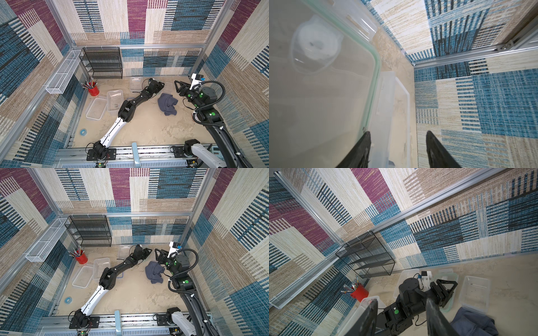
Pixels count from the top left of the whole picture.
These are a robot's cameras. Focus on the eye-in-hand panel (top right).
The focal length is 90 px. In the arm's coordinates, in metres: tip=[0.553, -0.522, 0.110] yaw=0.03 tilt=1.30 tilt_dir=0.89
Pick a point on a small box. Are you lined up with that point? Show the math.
Small box: at (400, 116)
Where the gripper would land if it went straight down: (347, 131)
Gap right in the picture ≈ 0.172 m
Gap up in the picture ≈ 0.021 m
Picture right, in the arm's axes = (cos(yaw), sin(yaw)) = (cos(0.03), sin(0.03)) = (1.000, 0.030)
Picture up, in the arm's axes = (-sin(yaw), cos(yaw)) = (-0.030, 1.000)
Move = gap right × picture right + gap up × picture up = 0.172 × (1.000, 0.030) + 0.021 × (-0.030, 1.000) = (0.171, 0.026) m
Goal = tip + move = (0.553, -0.522) + (0.171, 0.026) = (0.724, -0.496) m
Length of the move = √(0.171² + 0.026²) = 0.173 m
Lined up (within 0.02 m)? 0.173 ≥ 0.02, so no
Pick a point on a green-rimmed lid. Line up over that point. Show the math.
Green-rimmed lid: at (319, 87)
Where the gripper would land if it went straight down: (347, 131)
Gap right in the picture ≈ -0.045 m
Gap up in the picture ≈ 0.043 m
Picture right, in the arm's axes = (cos(yaw), sin(yaw)) = (cos(0.03), sin(0.03)) = (1.000, 0.030)
Picture up, in the arm's axes = (-sin(yaw), cos(yaw)) = (-0.030, 1.000)
Move = gap right × picture right + gap up × picture up = -0.045 × (1.000, 0.030) + 0.043 × (-0.030, 1.000) = (-0.046, 0.042) m
Goal = tip + move = (0.553, -0.522) + (-0.046, 0.042) = (0.507, -0.480) m
Length of the move = √((-0.046)² + 0.042²) = 0.062 m
Already lined up (within 0.02 m)? 0.062 ≥ 0.02, so no
